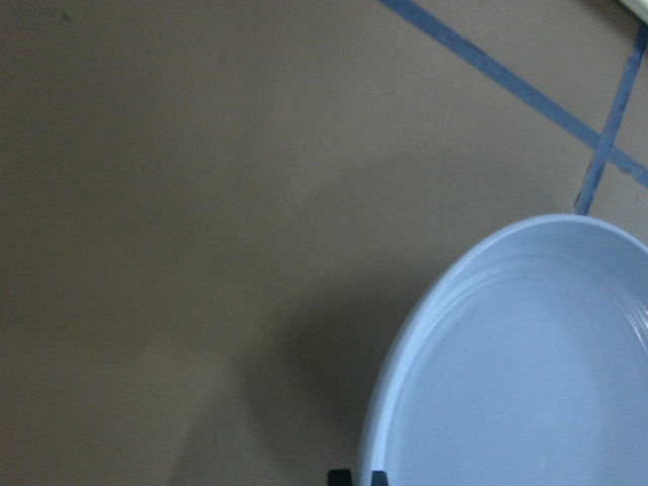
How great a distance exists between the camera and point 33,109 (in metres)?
0.167

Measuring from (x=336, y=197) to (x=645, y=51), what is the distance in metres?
0.208

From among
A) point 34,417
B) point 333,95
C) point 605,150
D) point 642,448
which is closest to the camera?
point 34,417

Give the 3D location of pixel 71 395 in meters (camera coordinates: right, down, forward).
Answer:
(-0.093, 0.055, 0.174)

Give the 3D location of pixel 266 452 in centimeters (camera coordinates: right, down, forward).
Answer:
(-2.4, 8.7, 19.8)

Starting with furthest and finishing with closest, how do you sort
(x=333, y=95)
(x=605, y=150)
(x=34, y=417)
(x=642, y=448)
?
(x=605, y=150), (x=642, y=448), (x=333, y=95), (x=34, y=417)

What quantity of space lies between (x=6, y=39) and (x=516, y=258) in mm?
215

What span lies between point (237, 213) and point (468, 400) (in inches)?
5.07

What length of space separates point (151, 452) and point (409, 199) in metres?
0.152

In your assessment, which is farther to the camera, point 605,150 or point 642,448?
point 605,150

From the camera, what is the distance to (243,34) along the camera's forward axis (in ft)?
0.625

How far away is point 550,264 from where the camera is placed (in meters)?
0.213

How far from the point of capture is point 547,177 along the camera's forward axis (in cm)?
24.6

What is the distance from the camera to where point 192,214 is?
0.186 meters

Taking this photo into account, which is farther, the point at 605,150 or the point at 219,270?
the point at 605,150

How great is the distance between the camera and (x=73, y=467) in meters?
0.175

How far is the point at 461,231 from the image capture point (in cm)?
22.9

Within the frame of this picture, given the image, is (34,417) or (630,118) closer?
(34,417)

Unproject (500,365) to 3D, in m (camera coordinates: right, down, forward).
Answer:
(0.080, 0.054, 0.214)

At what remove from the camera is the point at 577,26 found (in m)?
0.249

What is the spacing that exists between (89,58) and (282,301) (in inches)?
4.66

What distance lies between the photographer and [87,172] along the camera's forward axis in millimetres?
173

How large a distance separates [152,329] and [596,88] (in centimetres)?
25.6
